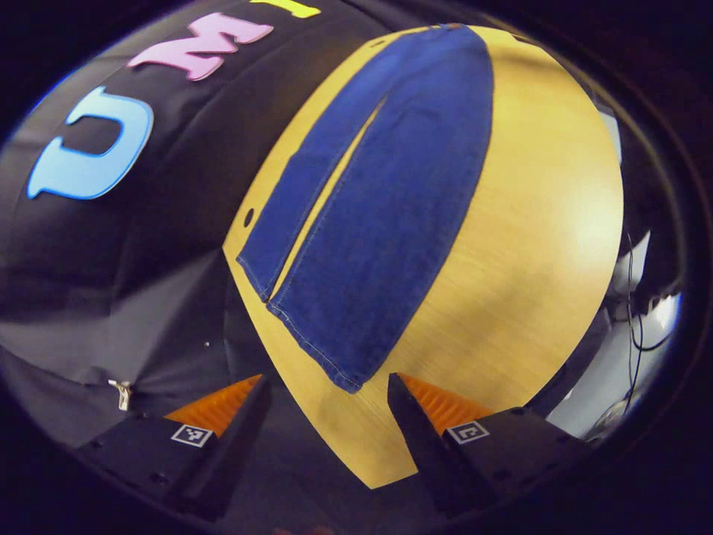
Q1. Tell which is farther away: the spot at pixel 264,163 or the spot at pixel 443,169.
A1. spot at pixel 264,163

Q2. Can the camera see the table right now? Write 1 for yes and 0 for no.
A2. 1

Q3. Guess how far the spot at pixel 474,179 is from the lens. (Unit: metres) Leave out the unit.
A3. 0.177

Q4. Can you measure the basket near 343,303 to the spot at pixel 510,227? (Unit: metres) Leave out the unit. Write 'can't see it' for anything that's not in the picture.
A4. can't see it

